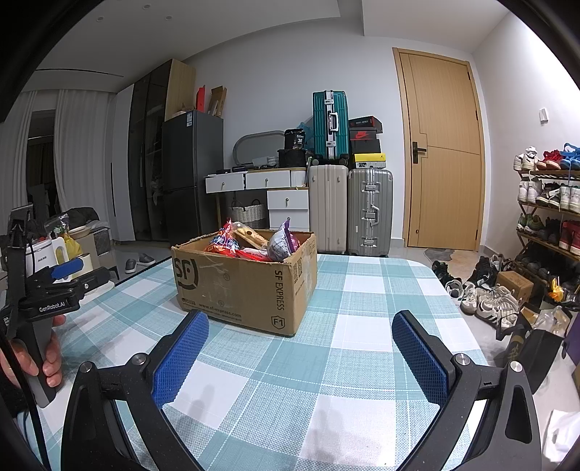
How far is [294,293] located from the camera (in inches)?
10.08

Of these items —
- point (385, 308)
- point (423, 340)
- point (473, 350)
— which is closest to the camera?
point (423, 340)

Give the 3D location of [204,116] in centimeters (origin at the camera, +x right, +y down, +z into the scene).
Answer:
(-98.9, -140.0, 183.4)

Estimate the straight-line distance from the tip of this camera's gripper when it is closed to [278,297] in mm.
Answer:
133

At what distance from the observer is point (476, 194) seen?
179.0cm

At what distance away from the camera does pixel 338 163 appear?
5.552ft

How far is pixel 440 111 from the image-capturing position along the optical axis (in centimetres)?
163.3

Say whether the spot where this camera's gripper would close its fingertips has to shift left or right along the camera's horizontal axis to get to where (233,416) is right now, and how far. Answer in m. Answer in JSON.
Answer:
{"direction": "left", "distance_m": 0.063}

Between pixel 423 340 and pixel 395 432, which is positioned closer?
pixel 423 340

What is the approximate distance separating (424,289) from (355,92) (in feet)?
7.310

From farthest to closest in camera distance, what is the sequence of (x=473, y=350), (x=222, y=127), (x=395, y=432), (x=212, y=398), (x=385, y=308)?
(x=222, y=127) → (x=385, y=308) → (x=473, y=350) → (x=212, y=398) → (x=395, y=432)

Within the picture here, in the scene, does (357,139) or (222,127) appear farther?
(222,127)

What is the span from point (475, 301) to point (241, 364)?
1291 millimetres

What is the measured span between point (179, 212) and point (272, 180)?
1086mm

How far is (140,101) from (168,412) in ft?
11.003

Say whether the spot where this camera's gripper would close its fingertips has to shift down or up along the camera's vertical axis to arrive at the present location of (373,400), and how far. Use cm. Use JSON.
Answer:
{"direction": "down", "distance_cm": 10.5}

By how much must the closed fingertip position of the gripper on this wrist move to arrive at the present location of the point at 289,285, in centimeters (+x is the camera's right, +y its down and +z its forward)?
(-1.4, 0.1, 12.0)

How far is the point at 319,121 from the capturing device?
1577 millimetres

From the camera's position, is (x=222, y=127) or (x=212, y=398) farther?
(x=222, y=127)

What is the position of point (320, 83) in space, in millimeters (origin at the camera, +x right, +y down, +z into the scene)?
(202, -1755, 1822)

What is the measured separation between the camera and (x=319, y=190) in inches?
67.23

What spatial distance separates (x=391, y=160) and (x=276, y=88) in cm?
144.3

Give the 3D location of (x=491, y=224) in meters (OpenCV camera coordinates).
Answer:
(2.061, -0.301, 1.737)

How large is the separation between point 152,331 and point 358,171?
1.656 meters

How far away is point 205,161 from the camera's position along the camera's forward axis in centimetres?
199.6

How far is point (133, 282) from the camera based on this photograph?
42.9 centimetres

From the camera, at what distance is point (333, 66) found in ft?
5.680
